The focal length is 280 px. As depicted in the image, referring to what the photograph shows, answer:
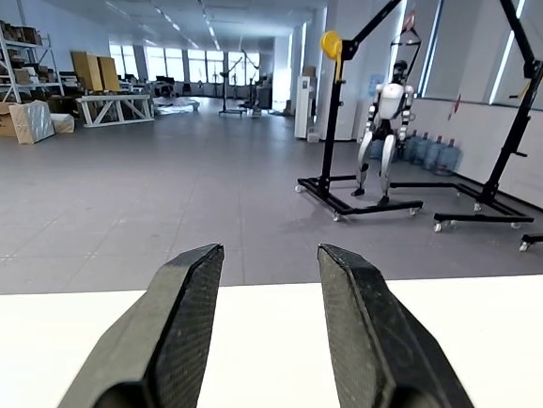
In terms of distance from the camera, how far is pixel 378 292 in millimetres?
65

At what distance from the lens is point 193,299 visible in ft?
0.23

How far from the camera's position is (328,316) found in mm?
85

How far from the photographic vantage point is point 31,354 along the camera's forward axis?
362mm

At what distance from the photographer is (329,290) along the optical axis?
8.5 centimetres

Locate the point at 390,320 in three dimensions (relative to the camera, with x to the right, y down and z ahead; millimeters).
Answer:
(26, 25, 59)

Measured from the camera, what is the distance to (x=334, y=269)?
8.0cm

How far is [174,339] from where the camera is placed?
0.06m

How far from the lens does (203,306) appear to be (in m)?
0.08

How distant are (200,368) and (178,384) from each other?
1.4cm

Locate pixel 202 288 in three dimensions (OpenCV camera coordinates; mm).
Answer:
(-19, 23, 76)

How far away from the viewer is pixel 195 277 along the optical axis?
73 millimetres

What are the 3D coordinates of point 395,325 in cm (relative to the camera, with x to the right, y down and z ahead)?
(2.6, 2.6, 5.8)
